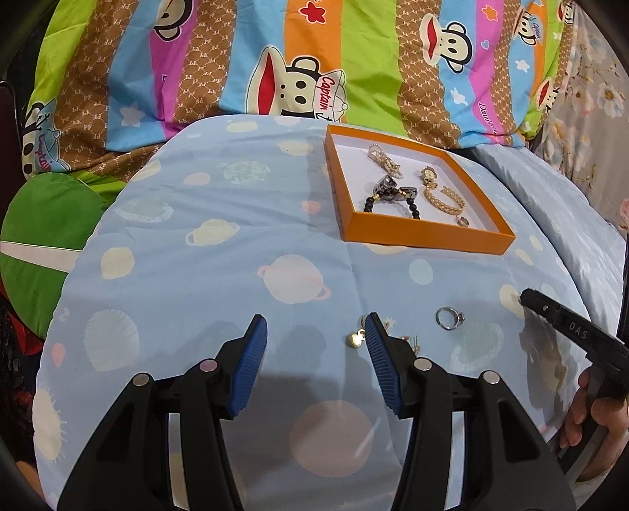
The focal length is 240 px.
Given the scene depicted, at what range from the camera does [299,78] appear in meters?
0.393

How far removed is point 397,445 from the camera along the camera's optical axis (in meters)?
0.102

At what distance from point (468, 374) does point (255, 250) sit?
0.188 m

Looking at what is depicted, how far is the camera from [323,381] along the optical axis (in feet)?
0.416

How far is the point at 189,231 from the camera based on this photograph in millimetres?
182

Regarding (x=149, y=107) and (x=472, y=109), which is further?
(x=472, y=109)

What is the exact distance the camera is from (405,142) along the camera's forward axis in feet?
1.079

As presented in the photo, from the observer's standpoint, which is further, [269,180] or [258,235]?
[269,180]

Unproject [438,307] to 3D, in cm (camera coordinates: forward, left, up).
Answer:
(17.0, -9.7, -4.2)

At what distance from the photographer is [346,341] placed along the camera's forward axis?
145 mm

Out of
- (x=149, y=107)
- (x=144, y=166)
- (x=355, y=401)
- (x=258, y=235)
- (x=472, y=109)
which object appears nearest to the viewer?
(x=355, y=401)

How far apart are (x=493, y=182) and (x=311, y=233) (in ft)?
1.463

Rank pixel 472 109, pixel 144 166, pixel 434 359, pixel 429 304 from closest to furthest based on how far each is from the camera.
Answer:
pixel 434 359 → pixel 429 304 → pixel 144 166 → pixel 472 109

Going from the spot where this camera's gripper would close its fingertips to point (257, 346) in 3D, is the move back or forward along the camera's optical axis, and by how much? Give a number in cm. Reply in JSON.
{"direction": "back", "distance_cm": 3.2}

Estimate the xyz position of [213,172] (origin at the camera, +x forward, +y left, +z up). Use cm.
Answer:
(24.1, 11.2, 9.2)

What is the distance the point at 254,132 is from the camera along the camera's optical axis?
1.069 ft

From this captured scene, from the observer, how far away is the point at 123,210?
0.604ft

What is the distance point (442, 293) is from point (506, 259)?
0.139 metres

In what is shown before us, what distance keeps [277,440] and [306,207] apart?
189 millimetres

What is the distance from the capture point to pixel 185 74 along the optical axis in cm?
36.6

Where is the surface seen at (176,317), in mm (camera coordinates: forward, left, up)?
(135, 89, -40)

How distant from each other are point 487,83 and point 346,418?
920 millimetres

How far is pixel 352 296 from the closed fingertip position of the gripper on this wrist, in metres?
0.046

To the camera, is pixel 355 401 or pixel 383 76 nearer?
pixel 355 401

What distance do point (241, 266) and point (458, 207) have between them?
277 mm

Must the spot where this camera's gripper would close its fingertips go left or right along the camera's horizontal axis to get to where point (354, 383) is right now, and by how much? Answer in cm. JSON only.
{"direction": "right", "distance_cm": 2.4}

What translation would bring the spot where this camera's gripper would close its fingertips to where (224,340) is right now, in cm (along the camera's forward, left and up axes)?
(0.2, 5.4, -1.7)
